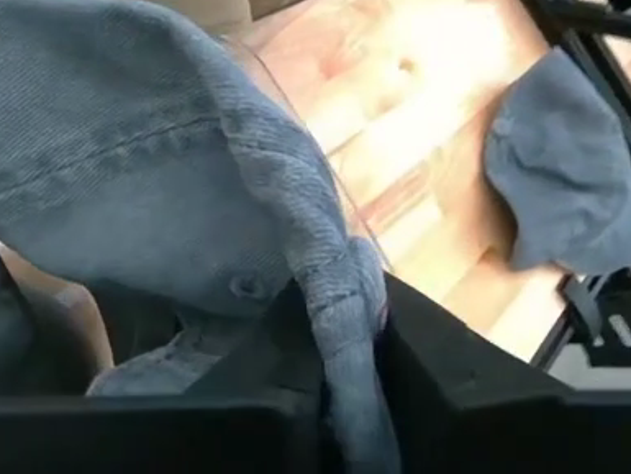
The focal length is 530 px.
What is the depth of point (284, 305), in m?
0.083
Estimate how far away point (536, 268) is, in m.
0.470
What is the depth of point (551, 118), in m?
0.487
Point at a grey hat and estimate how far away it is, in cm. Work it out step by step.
Pixel: (569, 184)
Edges: (511, 87), (606, 273)
Size in the image = sqrt((606 - 511)**2 + (273 - 87)**2) = 209 px
Physical size ~ 18.9 cm
Distance from the camera = focal length * physical size / size in the image = 530 * 18.9 / 209 = 47.9 cm
